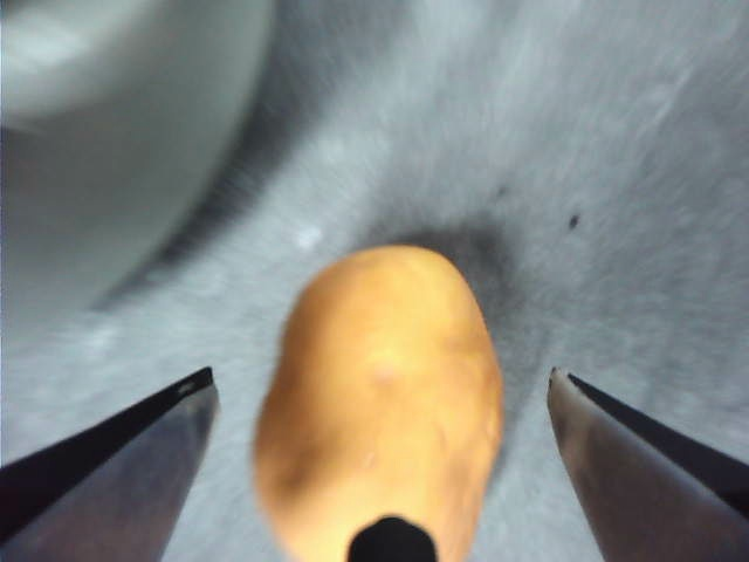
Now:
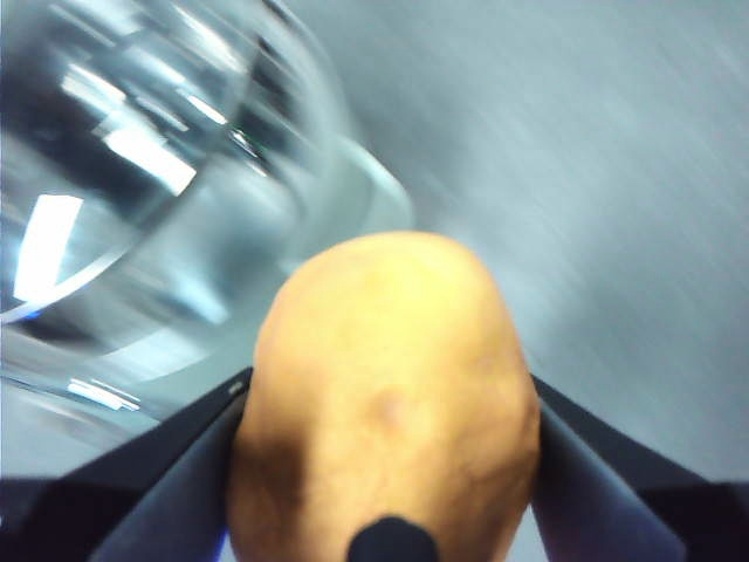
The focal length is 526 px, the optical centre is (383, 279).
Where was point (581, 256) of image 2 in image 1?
[689, 22]
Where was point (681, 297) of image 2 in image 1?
out of view
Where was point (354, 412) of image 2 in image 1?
moved
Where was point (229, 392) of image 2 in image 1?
on the gripper
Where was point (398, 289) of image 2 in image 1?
moved
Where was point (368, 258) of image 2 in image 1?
moved
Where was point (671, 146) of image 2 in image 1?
out of view
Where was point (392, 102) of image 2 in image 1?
out of view
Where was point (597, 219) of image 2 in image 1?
out of view
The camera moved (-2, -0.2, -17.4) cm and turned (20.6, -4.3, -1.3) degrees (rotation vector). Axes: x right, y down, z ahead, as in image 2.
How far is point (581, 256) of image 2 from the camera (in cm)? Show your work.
In image 1: (689, 22)
Lens distortion: small
Without the rotation = (689, 22) rotated by (-20.6, 4.3, 1.3) degrees = (714, 229)
Disparity in x = 714 - 581 = 133 px
Pixels from centre = 714 - 383 = 331 px
Depth = (focal length × move right - pixels from centre × move ahead) / disparity = (526 × (-2) - 331 × (-17.4)) / 133 = (-1052 - (-5759.4)) / 133 = 4707.4 / 133 = 35.4 cm
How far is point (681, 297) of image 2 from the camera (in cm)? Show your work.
In image 1: out of view, so can't triangulate
Estimated depth ≈ 32.9 cm
